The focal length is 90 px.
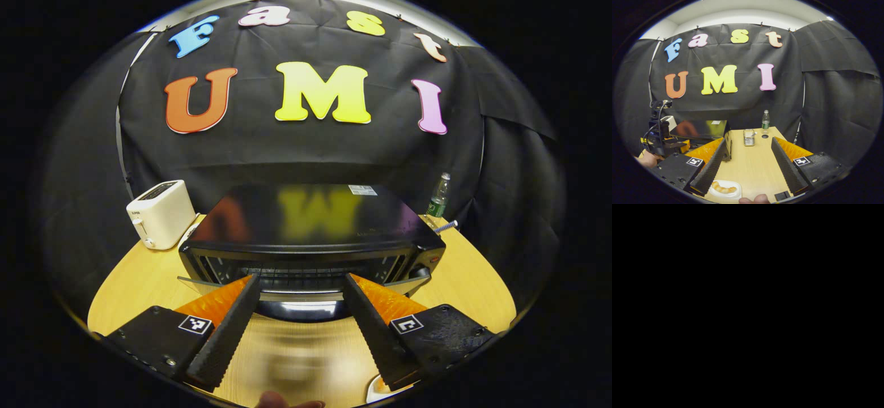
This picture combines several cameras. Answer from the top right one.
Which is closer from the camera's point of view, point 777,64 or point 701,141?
point 701,141

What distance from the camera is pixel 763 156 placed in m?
0.43

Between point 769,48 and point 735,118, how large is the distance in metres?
0.92

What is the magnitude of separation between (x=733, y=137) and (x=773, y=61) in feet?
2.93

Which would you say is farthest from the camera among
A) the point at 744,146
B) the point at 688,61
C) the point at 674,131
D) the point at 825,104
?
the point at 688,61

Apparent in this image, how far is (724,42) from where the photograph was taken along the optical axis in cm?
72.2

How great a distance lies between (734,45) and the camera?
0.75 meters

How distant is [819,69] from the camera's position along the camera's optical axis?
1.980 feet

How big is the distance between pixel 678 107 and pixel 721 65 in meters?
0.67

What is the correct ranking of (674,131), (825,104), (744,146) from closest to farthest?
(674,131) → (744,146) → (825,104)

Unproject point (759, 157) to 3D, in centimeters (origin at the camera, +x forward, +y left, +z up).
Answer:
(41.7, -6.7, -35.6)

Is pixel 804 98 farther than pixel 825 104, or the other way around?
pixel 804 98

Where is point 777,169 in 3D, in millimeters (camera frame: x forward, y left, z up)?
(306, -147, -380)

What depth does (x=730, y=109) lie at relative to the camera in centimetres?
83.5

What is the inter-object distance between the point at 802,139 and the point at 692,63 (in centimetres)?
158.2

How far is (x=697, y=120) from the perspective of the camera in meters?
0.54

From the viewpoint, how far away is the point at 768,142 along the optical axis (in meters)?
0.56

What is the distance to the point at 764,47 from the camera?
79.0cm

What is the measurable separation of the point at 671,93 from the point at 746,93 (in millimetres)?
808

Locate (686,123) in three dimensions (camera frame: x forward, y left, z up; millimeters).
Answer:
(488, 411, -160)

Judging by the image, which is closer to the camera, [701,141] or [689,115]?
[701,141]

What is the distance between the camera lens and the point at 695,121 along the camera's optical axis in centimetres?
52.9

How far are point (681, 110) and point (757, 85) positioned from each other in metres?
0.84
